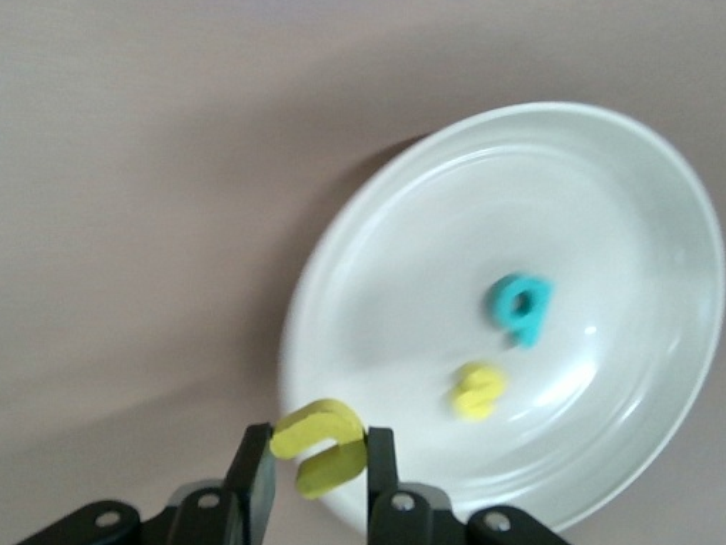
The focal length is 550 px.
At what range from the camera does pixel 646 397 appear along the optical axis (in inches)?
10.61

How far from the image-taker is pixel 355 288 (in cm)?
21.8

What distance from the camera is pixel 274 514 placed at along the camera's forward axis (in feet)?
0.814

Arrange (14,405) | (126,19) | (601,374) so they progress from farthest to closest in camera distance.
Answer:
1. (601,374)
2. (14,405)
3. (126,19)

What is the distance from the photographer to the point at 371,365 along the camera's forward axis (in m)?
0.232

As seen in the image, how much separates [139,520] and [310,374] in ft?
0.338

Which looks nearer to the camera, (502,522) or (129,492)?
(502,522)

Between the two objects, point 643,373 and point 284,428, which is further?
point 643,373

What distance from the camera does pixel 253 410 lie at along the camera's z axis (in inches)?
9.13

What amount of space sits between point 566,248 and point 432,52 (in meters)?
0.103

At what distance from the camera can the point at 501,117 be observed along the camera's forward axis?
202 millimetres

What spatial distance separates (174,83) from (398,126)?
0.275 feet

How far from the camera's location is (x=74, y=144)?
0.618 ft

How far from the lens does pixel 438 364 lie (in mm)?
242

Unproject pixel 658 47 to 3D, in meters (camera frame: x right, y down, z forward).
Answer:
(0.126, -0.096, 0.233)

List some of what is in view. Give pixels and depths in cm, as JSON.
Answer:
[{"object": "beige plate", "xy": [641, 186], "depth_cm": 23.3}]

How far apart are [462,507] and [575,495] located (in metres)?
0.058

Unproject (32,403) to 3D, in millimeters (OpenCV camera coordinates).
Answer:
(-126, 50, 209)
